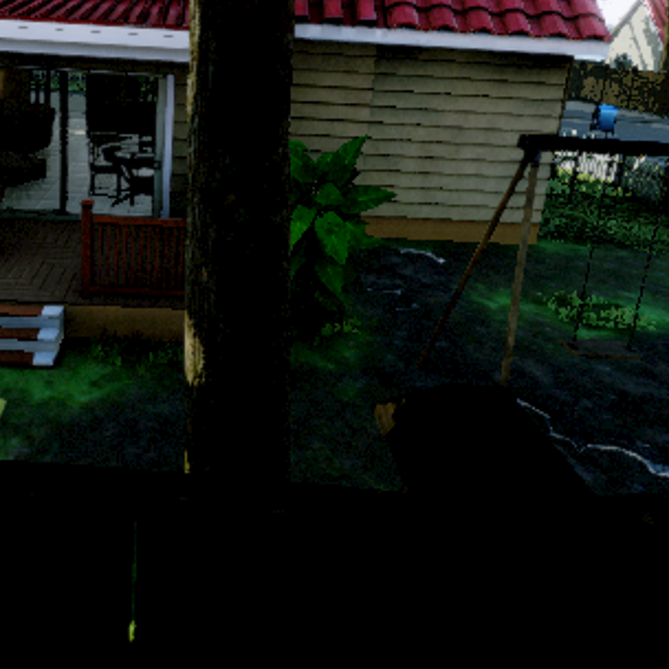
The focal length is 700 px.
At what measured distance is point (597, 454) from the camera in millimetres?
6474

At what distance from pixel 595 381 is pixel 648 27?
46131 millimetres

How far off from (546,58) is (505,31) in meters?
1.11

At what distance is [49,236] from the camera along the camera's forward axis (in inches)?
341

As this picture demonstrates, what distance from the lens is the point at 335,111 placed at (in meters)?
10.6

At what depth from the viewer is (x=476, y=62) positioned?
10.7 metres

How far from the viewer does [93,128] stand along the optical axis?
1625 cm

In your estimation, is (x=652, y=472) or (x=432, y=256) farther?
(x=432, y=256)

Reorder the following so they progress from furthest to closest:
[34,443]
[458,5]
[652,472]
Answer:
[458,5] > [652,472] > [34,443]

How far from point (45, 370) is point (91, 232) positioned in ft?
4.74

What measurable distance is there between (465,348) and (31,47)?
17.7 ft

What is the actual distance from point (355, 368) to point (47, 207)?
5.54m

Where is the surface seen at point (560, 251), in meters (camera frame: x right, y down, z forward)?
(3.51, -1.38, 11.87)

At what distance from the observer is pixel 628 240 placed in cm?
1282

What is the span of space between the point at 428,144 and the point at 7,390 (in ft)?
24.8

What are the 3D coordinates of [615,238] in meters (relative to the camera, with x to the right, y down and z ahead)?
(4.73, -1.73, 12.95)

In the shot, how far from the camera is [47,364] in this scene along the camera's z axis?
6.46 metres

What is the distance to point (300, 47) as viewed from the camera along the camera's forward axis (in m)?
10.1

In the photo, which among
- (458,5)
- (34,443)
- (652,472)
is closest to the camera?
(34,443)

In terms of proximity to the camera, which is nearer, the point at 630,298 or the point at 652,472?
the point at 652,472

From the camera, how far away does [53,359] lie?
6578mm

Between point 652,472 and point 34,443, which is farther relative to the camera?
point 652,472

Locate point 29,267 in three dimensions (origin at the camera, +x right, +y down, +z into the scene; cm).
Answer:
(-346, -73, 762)
